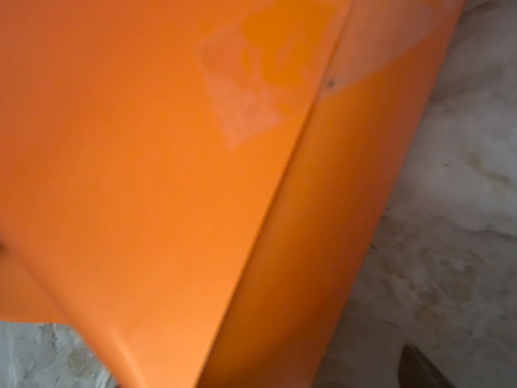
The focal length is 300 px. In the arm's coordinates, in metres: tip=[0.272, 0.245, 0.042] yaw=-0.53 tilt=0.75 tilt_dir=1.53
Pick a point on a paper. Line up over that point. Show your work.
Paper: at (137, 131)
Going straight down, the gripper lands at: (313, 339)
Error right in the picture ≈ -0.019 m
Error up in the picture ≈ 0.057 m
Picture right, in the arm's axes = (cos(yaw), sin(yaw)) = (cos(-0.53), sin(-0.53)) = (0.863, -0.506)
Picture up, in the arm's axes = (-sin(yaw), cos(yaw)) = (0.506, 0.863)
Move = error right × picture right + error up × picture up = -0.019 × (0.863, -0.506) + 0.057 × (0.506, 0.863) = (0.012, 0.059) m
Goal = tip + move = (0.272, 0.245) + (0.012, 0.059) = (0.284, 0.304) m
Distance to move = √(0.012² + 0.059²) = 0.060 m
Lined up already (within 0.02 m)? 0.060 ≥ 0.02, so no
